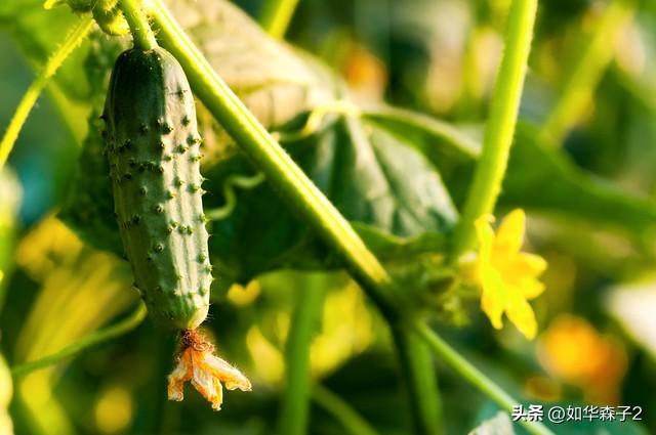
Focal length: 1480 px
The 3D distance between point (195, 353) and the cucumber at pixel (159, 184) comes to 0.057 m.
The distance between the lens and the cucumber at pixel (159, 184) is 0.489 m.
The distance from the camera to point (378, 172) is 0.650 m.
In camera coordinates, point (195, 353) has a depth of 0.493 m.
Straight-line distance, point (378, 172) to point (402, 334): 0.077 m.
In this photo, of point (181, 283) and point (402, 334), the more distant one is point (402, 334).
